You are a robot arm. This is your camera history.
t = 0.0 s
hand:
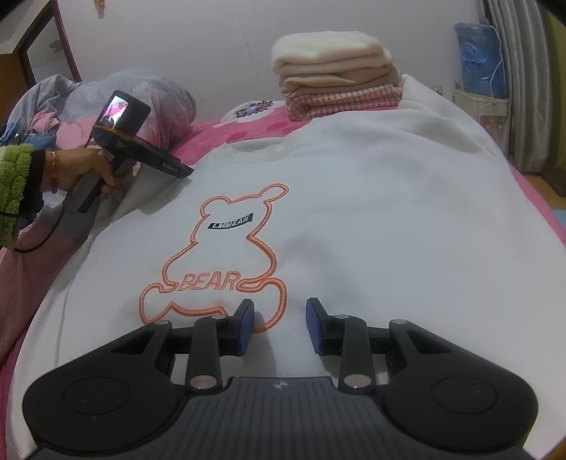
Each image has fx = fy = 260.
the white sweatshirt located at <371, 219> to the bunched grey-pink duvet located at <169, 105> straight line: 55.4 cm
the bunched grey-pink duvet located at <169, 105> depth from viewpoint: 51.4 cm
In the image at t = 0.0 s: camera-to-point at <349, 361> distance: 6.6 cm
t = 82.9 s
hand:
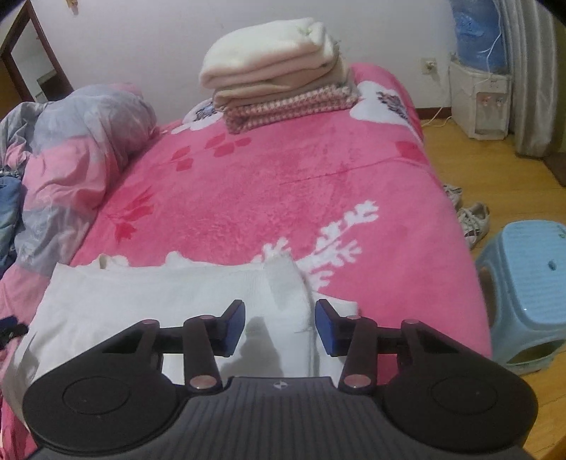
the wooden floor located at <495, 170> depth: 79.9 cm
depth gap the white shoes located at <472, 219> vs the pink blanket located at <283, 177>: 32.2 cm
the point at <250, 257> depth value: 23.6 cm
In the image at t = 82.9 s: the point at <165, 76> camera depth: 114.9 cm
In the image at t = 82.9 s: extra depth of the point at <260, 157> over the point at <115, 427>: 32.2 cm
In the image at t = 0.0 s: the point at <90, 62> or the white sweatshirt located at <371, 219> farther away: the point at <90, 62>
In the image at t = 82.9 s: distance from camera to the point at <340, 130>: 33.3 cm
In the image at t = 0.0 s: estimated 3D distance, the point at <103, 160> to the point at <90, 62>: 176.5 cm
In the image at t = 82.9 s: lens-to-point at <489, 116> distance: 84.0 cm
